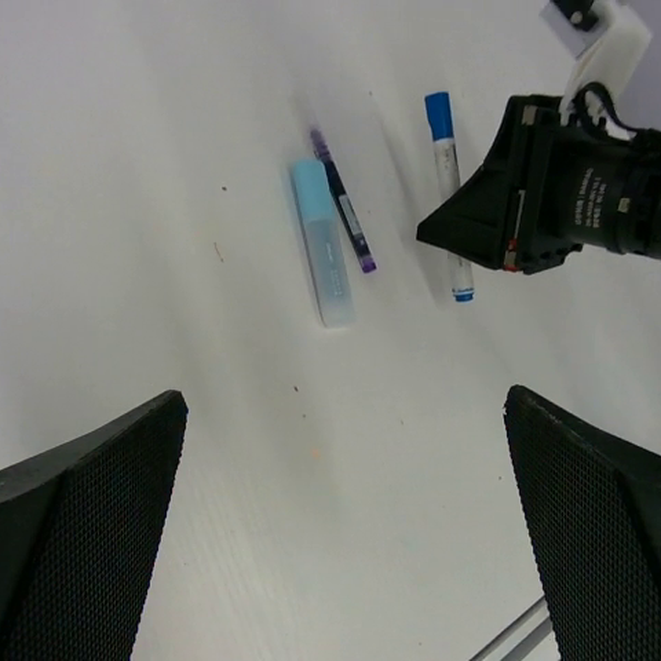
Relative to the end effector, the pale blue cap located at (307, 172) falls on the left.
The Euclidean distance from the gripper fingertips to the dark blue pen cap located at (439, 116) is 275 millimetres.
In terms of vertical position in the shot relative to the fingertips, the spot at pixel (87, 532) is further down.
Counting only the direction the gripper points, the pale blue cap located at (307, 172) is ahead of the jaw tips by 239 millimetres.
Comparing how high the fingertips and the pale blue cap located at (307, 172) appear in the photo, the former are lower.
